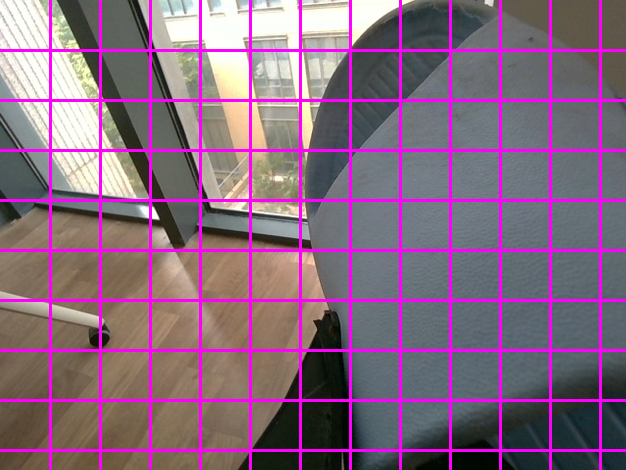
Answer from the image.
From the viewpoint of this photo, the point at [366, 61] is 12.1 centimetres away.
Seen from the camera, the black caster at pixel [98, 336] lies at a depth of 95.2 centimetres.
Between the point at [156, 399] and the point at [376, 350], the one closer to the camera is the point at [376, 350].
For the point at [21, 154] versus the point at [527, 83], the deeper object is the point at [21, 154].
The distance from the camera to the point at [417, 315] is 6.8 centimetres.
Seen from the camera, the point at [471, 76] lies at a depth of 9.1 centimetres.
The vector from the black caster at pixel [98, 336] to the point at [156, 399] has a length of 24.7 centimetres.
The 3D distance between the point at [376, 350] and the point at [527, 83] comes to 6.5 centimetres.
